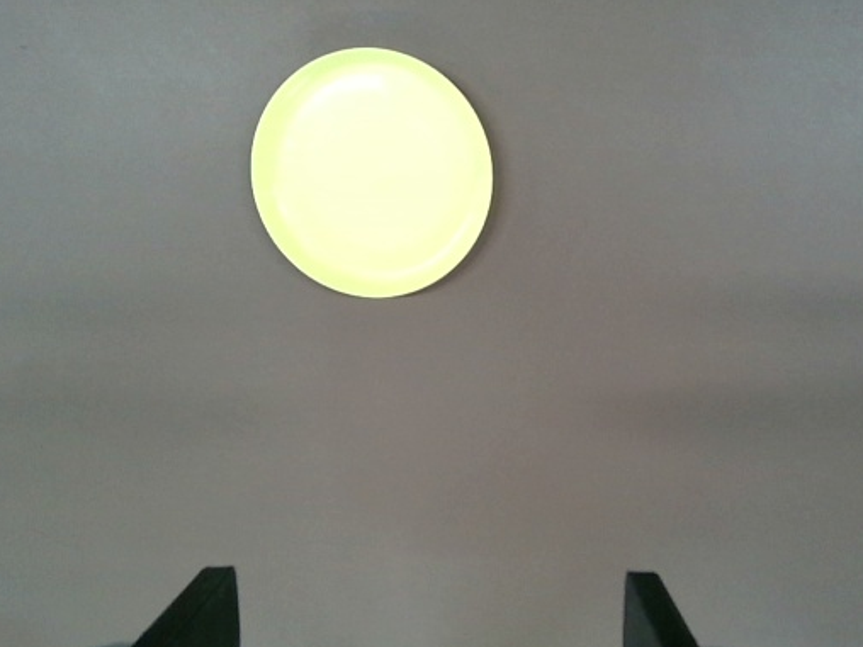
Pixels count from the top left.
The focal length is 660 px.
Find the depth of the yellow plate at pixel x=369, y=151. About 508 millimetres.
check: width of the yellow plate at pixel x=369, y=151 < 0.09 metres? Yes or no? No.
